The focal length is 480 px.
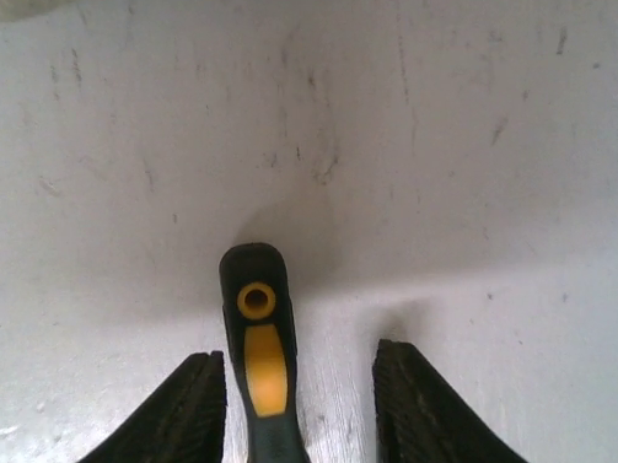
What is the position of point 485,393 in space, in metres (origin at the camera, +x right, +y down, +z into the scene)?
(0.049, 0.045, 0.136)

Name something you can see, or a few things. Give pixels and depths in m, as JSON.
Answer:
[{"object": "black-and-yellow hammer handle", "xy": [264, 392], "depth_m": 0.108}]

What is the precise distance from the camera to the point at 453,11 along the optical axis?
11.7cm

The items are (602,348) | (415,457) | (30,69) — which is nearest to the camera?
(415,457)

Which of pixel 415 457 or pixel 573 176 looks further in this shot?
pixel 573 176

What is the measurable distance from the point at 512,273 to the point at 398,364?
0.215ft

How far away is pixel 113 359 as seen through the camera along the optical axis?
0.11m

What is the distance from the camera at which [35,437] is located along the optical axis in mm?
113

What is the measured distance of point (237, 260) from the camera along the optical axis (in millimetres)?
107

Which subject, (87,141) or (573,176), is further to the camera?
(573,176)

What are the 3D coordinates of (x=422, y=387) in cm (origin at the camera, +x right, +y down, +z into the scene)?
(1.7, 2.3, 7.3)

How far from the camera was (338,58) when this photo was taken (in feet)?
0.37

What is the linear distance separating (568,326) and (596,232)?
0.090ft

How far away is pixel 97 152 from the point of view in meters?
0.11

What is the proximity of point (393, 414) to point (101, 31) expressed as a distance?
0.325ft

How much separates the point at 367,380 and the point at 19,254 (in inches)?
3.58

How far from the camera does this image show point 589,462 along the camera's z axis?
0.480 feet

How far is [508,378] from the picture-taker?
13.7 cm
